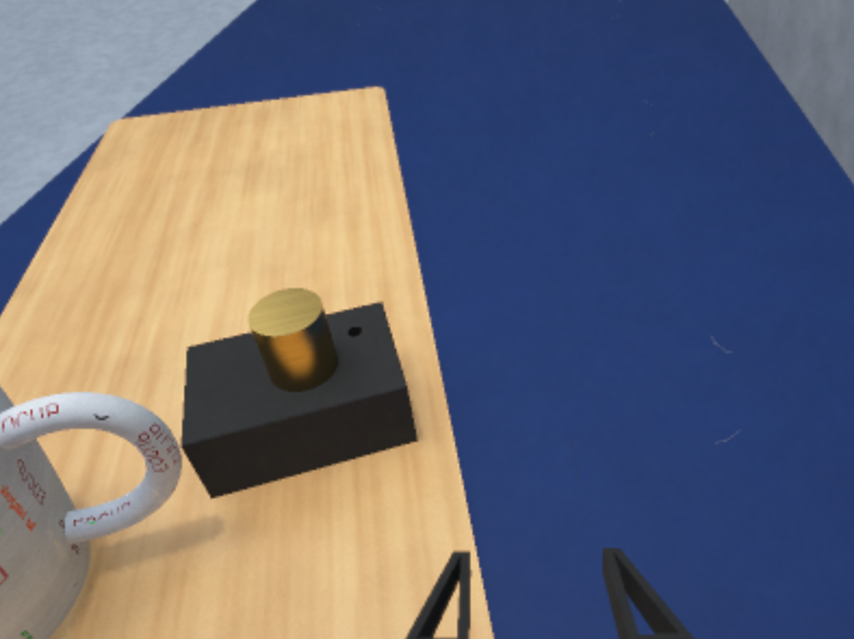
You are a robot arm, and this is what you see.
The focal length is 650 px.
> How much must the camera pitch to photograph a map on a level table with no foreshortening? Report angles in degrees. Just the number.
49
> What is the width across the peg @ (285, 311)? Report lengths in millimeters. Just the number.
25
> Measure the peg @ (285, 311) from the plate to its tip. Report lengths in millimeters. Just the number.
27
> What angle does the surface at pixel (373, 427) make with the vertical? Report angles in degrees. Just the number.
0
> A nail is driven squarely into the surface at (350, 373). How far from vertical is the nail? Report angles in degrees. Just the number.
1
